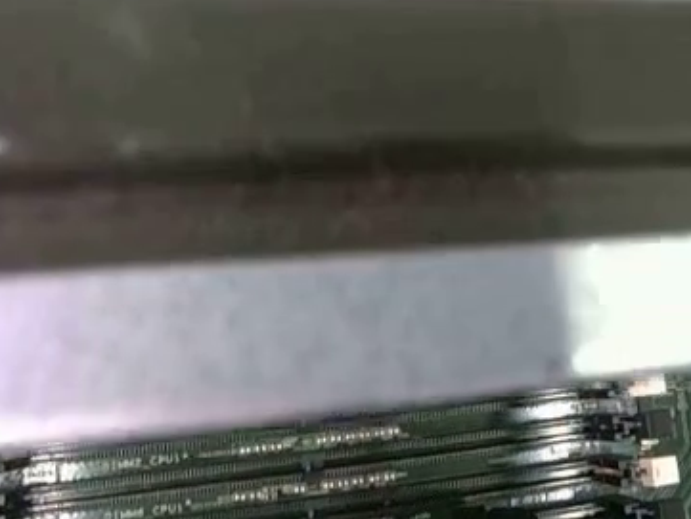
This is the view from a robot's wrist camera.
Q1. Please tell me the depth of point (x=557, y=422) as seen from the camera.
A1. approximately 18.2 cm

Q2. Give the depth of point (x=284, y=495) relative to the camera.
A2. approximately 17.4 cm

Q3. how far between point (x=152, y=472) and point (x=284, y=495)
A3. approximately 2.9 cm

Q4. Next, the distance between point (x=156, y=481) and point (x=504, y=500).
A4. approximately 7.9 cm

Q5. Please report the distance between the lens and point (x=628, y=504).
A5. approximately 17.3 cm

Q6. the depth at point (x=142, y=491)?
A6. approximately 17.1 cm

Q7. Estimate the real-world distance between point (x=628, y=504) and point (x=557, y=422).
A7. approximately 2.5 cm

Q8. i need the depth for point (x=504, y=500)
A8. approximately 17.8 cm

